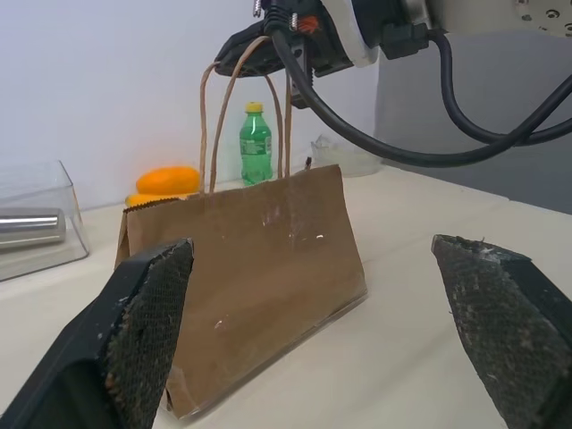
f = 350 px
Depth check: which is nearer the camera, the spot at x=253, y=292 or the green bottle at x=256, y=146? spot at x=253, y=292
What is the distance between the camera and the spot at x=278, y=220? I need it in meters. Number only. 0.292
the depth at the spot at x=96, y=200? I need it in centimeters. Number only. 61.9
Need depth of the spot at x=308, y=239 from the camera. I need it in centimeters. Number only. 31.1
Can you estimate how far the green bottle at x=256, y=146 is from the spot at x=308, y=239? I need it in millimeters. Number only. 396
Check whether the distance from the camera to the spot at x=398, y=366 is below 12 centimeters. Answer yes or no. no
